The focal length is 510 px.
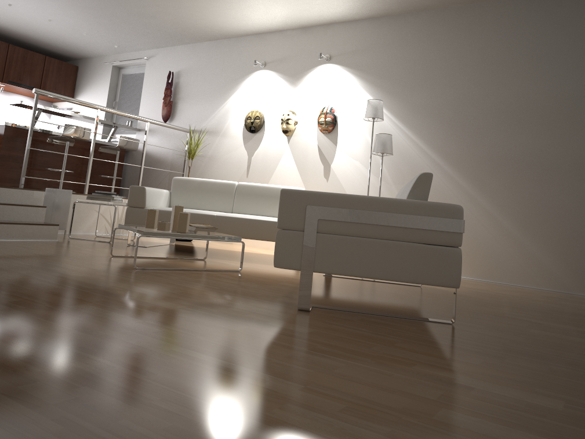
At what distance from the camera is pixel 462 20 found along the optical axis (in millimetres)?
5086

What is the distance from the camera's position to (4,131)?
6.21 m

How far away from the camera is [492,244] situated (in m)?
4.90

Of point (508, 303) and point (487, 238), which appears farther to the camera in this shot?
point (487, 238)

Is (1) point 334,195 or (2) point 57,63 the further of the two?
(2) point 57,63

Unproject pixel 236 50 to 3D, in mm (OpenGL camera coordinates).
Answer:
(-779, 2316, -6756)

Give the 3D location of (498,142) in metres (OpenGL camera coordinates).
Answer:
(2.00, 0.74, -4.88)

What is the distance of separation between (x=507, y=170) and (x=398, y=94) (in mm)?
1402

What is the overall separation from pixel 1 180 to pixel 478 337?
19.7ft

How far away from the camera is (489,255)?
492 centimetres

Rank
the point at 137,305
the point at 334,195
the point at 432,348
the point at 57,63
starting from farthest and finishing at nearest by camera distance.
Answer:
the point at 57,63
the point at 334,195
the point at 137,305
the point at 432,348

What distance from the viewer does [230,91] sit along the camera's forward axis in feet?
22.2

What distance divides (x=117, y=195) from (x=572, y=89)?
4.59m

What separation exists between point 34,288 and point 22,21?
6088mm

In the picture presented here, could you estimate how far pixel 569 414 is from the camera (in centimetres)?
145

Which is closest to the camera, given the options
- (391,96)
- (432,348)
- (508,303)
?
(432,348)

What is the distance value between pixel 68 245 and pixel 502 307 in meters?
3.48

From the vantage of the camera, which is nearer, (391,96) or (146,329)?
(146,329)

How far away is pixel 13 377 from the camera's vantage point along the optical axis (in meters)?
1.31

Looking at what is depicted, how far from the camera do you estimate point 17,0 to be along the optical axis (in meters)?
6.13

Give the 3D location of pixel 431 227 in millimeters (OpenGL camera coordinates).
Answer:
(661, -36, -2449)

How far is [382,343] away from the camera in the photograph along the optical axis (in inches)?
80.6

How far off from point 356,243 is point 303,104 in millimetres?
3931
